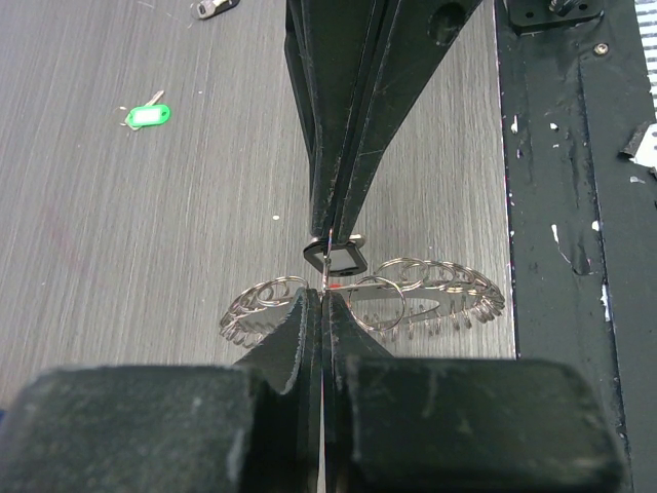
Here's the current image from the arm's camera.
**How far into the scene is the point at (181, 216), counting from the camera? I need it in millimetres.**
378 millimetres.

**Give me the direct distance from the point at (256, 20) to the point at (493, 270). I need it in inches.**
13.7 inches.

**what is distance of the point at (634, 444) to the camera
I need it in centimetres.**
24.5 centimetres.

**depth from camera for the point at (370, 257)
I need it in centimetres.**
32.1 centimetres.

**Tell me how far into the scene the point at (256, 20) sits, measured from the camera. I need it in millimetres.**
423 millimetres.

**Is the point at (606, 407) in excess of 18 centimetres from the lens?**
Yes.

